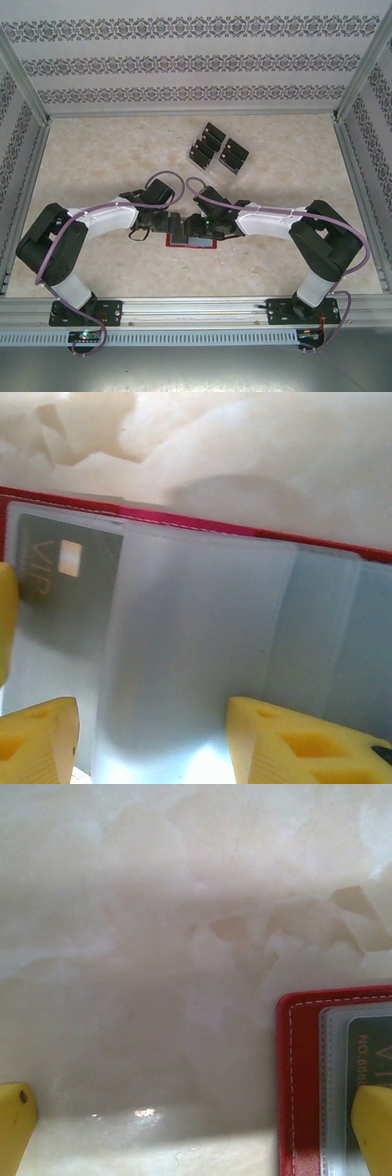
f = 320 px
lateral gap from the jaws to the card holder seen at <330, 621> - 1.7 inches right
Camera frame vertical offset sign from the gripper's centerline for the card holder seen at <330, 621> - up
